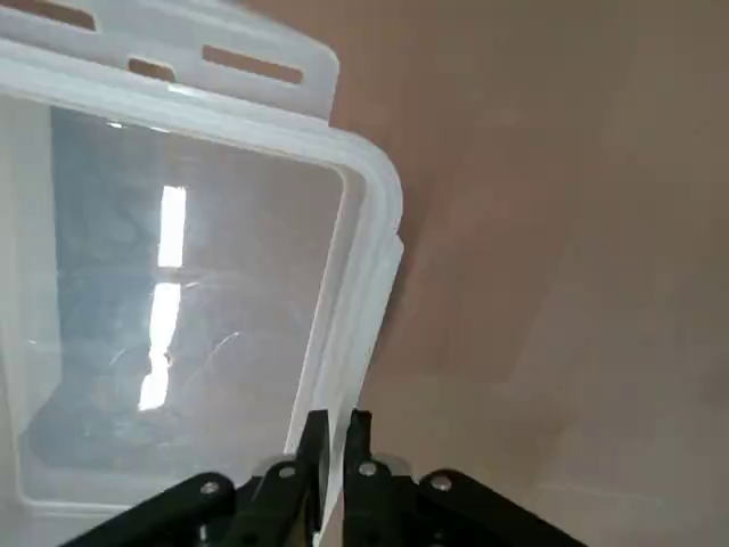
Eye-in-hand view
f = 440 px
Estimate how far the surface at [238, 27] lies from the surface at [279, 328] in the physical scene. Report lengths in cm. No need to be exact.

Around 16 centimetres

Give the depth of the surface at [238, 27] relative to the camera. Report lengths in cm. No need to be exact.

Around 20 centimetres

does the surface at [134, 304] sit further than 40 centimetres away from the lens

Nope

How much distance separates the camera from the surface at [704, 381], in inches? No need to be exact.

Around 12 inches

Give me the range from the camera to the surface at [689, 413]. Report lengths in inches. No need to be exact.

Around 13 inches

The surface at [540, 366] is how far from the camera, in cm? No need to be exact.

Around 30 centimetres

